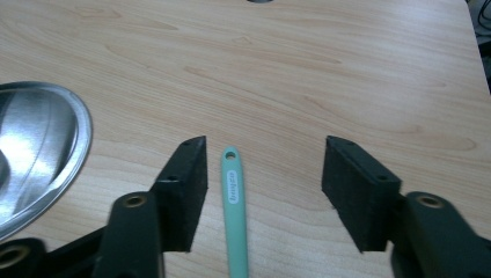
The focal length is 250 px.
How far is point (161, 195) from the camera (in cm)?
7.0
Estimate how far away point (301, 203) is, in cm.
17.4
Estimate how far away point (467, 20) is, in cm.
29.5
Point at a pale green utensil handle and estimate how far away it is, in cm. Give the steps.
Location: (232, 177)
Edges: (223, 212), (244, 211)
Apparent size = √((244 - 223)² + (212 - 211)²) = 21 px
Physical size ≈ 1.4 cm
Depth = focal length · physical size / apparent size = 250 · 1.4 / 21 = 16.7 cm
